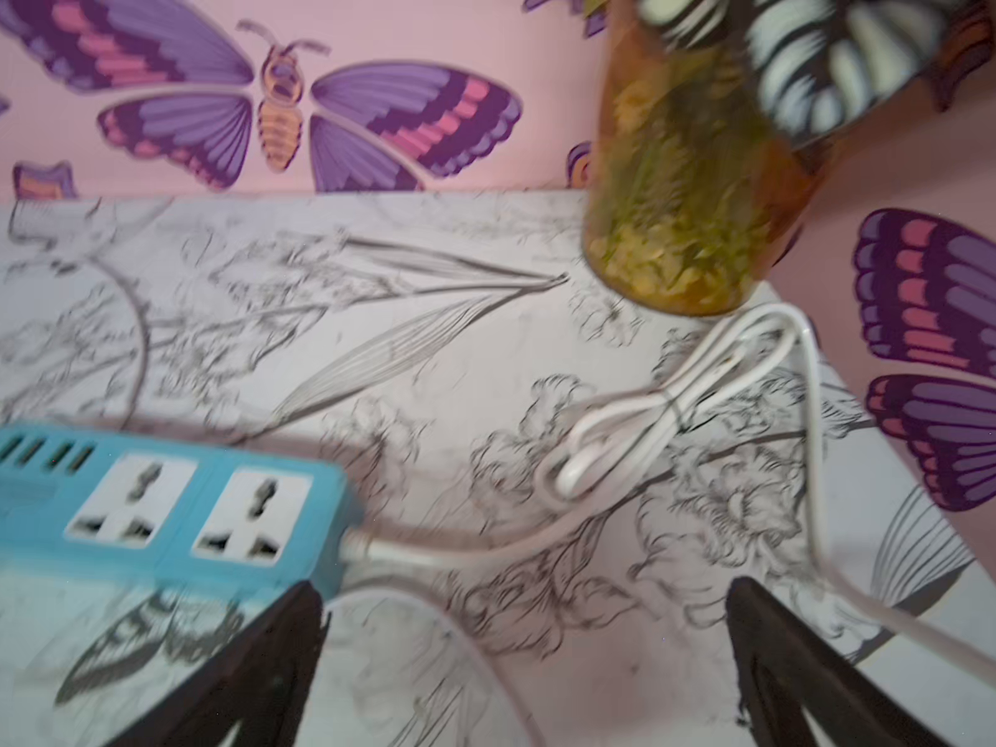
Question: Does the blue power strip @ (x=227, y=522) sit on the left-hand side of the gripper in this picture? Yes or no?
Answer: yes

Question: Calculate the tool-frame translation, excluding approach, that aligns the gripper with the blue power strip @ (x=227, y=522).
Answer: 0.117 metres to the left / 0.037 metres down

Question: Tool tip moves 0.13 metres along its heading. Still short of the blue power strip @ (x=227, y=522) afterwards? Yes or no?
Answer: no

